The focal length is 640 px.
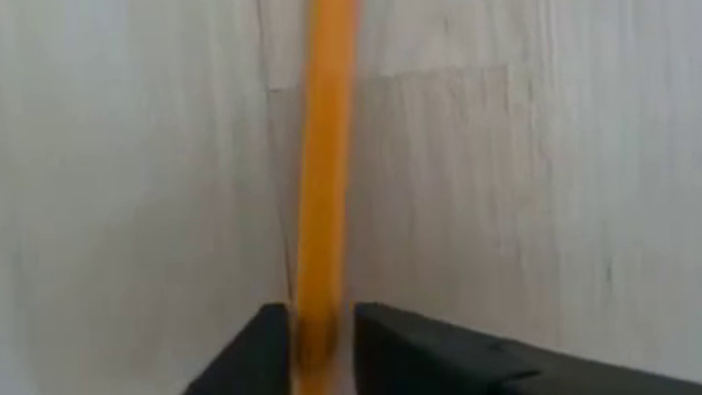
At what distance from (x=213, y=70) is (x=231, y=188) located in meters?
0.021

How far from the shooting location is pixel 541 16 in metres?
0.112

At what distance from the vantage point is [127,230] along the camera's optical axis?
0.110 meters

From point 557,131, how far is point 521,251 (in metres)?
0.021

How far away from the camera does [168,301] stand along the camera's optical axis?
0.364ft

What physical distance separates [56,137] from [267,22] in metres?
0.042

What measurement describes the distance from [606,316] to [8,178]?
0.108 meters

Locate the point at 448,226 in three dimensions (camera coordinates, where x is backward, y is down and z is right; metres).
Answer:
(-0.113, 0.005, 0.016)

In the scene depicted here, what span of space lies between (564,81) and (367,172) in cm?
3.6

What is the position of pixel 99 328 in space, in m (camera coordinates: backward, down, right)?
(-0.111, 0.024, -0.046)

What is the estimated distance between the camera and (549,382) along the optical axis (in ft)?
0.223

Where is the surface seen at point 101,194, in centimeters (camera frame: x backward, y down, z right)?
(-11.0, -0.1, -4.5)

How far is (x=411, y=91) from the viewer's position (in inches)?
4.40

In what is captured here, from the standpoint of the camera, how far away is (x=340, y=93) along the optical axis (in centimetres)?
10.8

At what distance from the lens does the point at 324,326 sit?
0.109m

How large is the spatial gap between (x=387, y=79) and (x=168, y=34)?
3.9 centimetres

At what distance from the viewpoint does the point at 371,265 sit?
11.3 centimetres

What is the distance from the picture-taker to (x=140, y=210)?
0.110 metres
